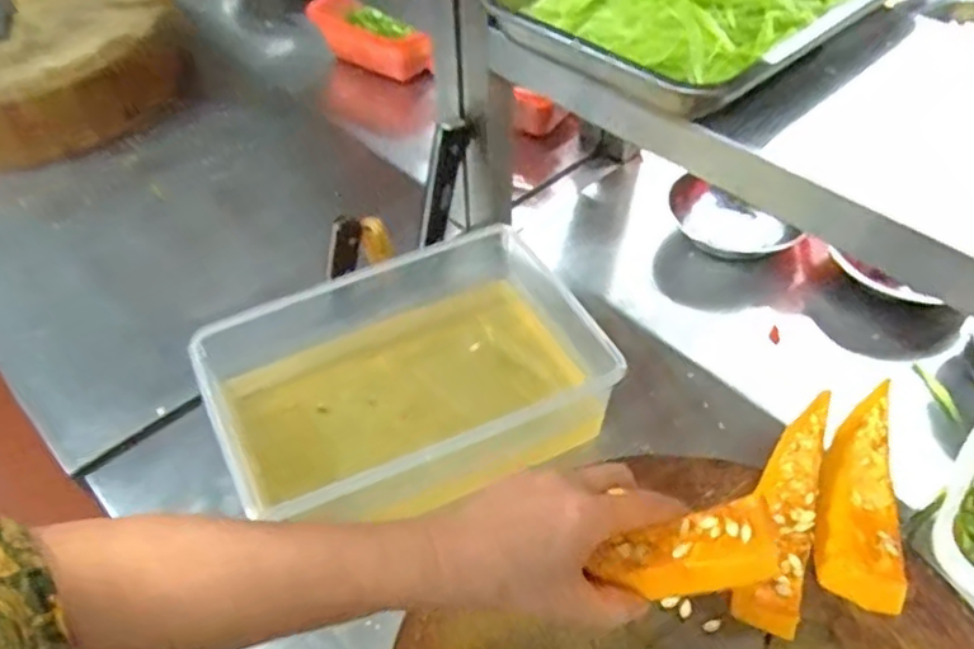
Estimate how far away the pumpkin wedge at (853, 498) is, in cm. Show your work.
Opposite edges: (875, 388), (895, 616)
Physical size ≈ 16.2 cm
Size in pixels = √((895 − 875)² + (616 − 388)²) = 229 px
Focal length ≈ 750 px
Distance = focal length × physical size ÷ size in pixels = 750 × 16.2 ÷ 229 = 53.1 cm
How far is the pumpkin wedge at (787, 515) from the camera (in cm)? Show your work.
Opposite edges: (825, 390), (782, 640)
Physical size ≈ 17.4 cm
Size in pixels = √((825 − 782)² + (640 − 390)²) = 254 px
Distance = focal length × physical size ÷ size in pixels = 750 × 17.4 ÷ 254 = 51.4 cm
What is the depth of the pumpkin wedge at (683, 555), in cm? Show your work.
Opposite edges: (590, 578), (773, 524)
Physical size ≈ 10.3 cm
Size in pixels = √((773 − 590)² + (578 − 524)²) = 191 px
Distance = focal length × physical size ÷ size in pixels = 750 × 10.3 ÷ 191 = 40.4 cm
